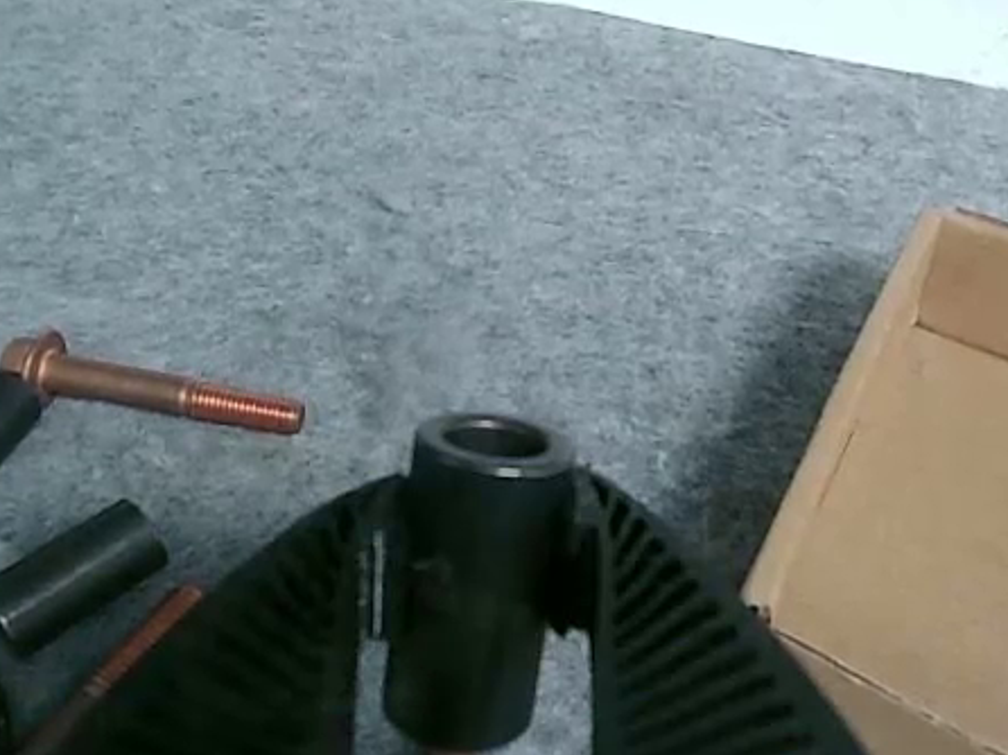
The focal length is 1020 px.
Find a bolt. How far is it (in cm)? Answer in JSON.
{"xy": [39, 358], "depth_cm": 25.5}
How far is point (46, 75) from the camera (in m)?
0.38
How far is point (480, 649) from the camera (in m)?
0.12
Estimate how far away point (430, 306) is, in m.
0.30
